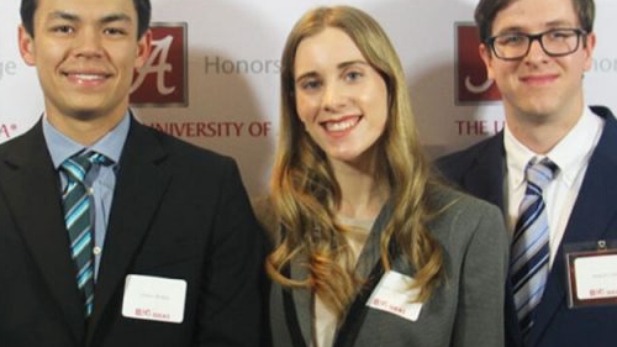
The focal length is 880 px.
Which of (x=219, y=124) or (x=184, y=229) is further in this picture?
(x=219, y=124)

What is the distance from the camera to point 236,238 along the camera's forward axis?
7.05ft

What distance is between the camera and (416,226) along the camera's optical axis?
212cm

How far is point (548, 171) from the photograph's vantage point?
7.99 feet

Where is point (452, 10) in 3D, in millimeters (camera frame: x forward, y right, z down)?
(3009, 478, -539)

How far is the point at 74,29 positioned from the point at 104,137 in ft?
0.94

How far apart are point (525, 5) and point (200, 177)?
40.1 inches

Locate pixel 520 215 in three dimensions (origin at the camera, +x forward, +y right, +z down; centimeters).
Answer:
(243, 58, 12)

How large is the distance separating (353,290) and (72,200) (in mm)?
726

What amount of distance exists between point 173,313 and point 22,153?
0.55 m

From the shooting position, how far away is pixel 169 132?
295 cm

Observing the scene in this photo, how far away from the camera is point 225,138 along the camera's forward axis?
2949 millimetres

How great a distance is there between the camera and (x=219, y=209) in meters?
2.16

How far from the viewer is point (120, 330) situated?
202 centimetres

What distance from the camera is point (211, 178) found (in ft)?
7.21

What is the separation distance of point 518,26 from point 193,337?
122cm

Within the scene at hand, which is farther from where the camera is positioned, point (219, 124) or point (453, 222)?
point (219, 124)

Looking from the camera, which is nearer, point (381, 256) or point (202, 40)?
point (381, 256)

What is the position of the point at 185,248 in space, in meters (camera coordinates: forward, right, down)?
(2.09, -0.29, 0.18)

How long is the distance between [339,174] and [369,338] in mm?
451

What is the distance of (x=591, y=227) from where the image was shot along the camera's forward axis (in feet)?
7.58
